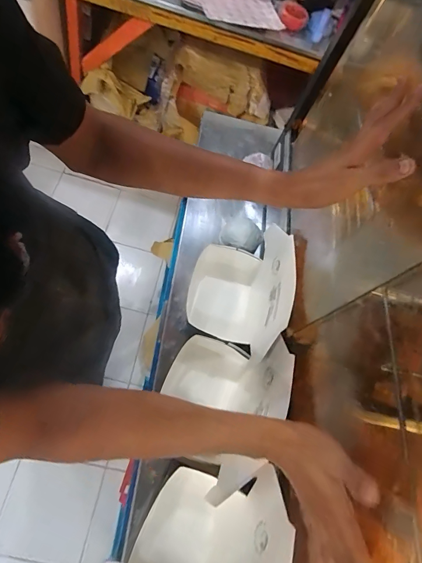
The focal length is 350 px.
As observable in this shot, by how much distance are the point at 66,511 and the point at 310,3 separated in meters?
2.18

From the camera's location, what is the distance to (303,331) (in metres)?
0.57

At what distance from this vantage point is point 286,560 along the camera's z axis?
490mm

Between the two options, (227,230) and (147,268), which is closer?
(227,230)

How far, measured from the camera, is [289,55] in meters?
1.25

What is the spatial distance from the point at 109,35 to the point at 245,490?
4.985 feet

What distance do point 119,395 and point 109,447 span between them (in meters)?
0.06

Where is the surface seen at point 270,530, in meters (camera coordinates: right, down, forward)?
(0.082, 0.347, 0.513)

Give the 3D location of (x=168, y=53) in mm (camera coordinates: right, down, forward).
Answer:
(-199, -1048, 1566)

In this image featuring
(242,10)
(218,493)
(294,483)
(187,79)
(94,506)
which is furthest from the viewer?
(187,79)

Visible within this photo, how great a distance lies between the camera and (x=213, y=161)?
0.41 m

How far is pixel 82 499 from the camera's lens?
147.0 cm

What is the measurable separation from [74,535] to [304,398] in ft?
4.11

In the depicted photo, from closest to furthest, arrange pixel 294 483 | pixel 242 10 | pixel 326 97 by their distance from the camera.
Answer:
1. pixel 294 483
2. pixel 326 97
3. pixel 242 10

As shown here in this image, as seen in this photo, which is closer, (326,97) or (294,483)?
(294,483)

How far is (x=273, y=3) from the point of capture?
1.26m

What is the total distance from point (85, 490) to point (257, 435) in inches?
56.15

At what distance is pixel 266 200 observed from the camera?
0.43 m

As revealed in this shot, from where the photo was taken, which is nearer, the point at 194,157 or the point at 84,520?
the point at 194,157

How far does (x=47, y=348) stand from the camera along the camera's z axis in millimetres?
399

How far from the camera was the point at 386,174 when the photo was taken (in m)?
0.36

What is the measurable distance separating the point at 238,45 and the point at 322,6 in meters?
0.36

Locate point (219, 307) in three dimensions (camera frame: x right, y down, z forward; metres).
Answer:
(0.016, 0.052, 0.745)
